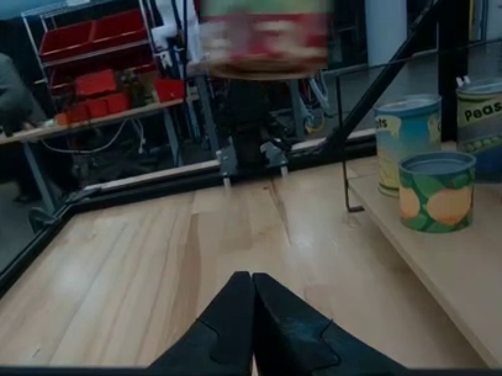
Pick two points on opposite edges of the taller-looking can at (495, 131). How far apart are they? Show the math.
True size ≈ 11.0 cm
Edge pixels: (495, 78), (495, 181)
Size in pixels = 181 - 78 = 103 px
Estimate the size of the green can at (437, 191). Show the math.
True size ≈ 7.6 cm
Edge pixels: (437, 153), (437, 232)
Size in pixels = 232 - 153 = 79 px
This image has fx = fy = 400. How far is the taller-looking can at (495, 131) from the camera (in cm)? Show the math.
Depth = focal length · true size / size in pixels = 400 · 11.0 / 103 = 42.7 cm
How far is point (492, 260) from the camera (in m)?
0.318
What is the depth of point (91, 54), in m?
3.511
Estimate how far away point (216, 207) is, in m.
0.656
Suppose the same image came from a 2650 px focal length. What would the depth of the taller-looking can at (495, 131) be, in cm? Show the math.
Depth = focal length · true size / size in pixels = 2650 · 11.0 / 103 = 283.0 cm
